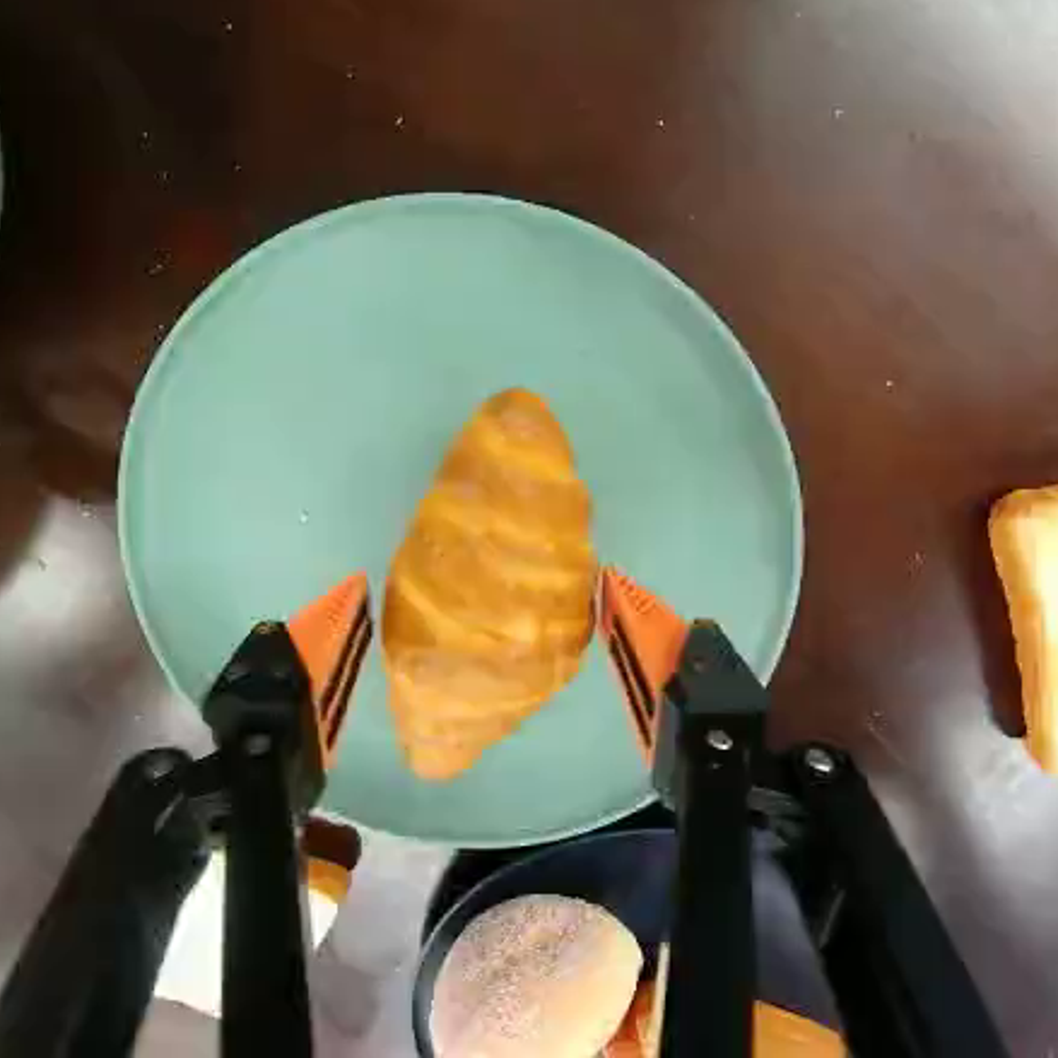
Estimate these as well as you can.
width of the croissant in scene - 0.06 m
the croissant max extent - 0.12 m
distant one of the green plate, the croissant - the green plate
